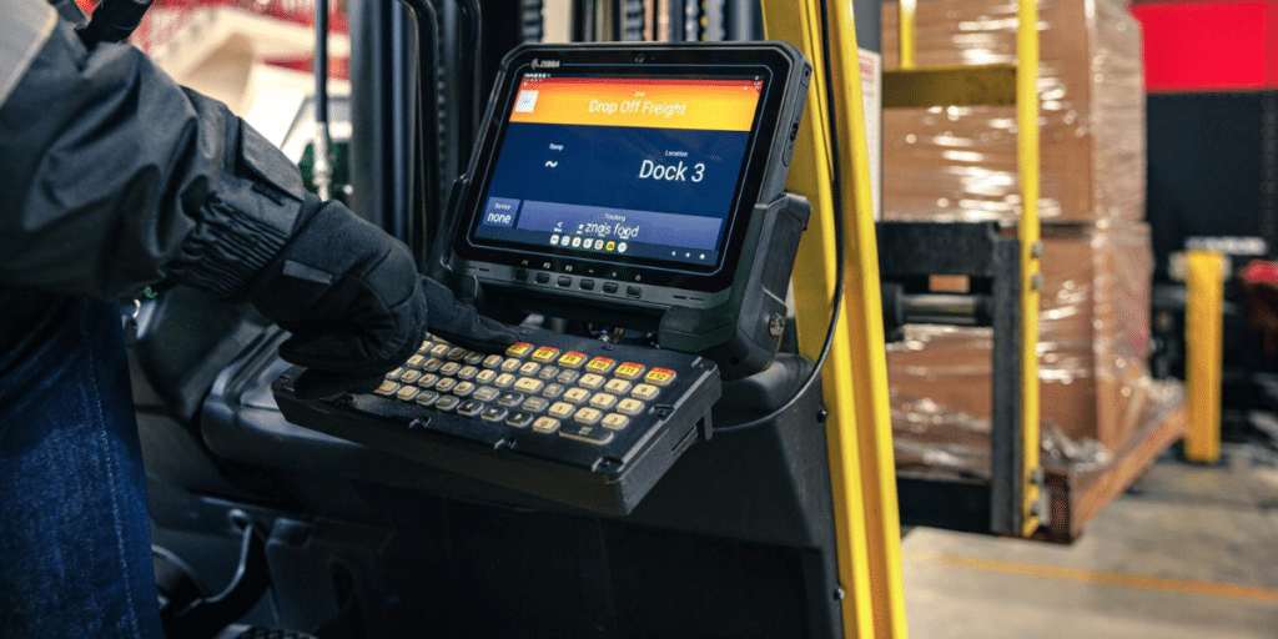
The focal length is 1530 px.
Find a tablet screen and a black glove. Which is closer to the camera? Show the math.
Tablet screen: pixel (620, 166), depth ~ 104.7 cm
Black glove: pixel (357, 303), depth ~ 92.5 cm
Depths: 92.5 < 104.7
Closer to the camera: black glove
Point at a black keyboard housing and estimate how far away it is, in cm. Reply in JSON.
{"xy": [529, 447], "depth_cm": 90.8}
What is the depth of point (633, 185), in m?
1.039
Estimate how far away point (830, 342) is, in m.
1.040
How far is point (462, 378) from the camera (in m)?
0.987
